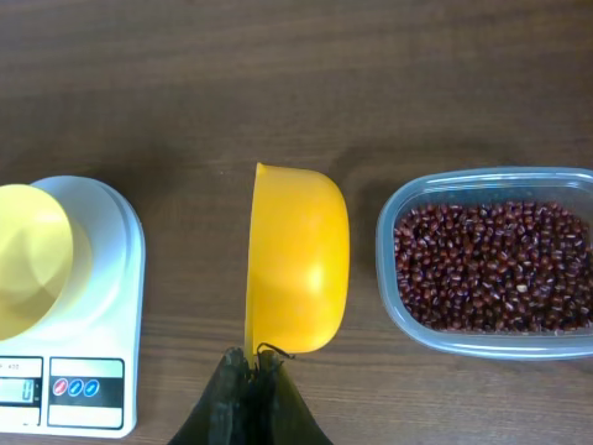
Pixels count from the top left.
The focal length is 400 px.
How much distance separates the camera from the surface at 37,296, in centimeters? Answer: approx. 31.3 centimeters
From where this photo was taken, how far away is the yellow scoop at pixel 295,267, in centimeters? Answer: approx. 9.8 centimeters
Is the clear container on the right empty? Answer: No, it holds many small dark red beans.
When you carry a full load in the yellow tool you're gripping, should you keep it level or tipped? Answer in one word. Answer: Level
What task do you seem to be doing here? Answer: I seem to be scooping beans into a cup on a scale to weigh them.
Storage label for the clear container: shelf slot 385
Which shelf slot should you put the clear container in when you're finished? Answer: Shelf slot 385
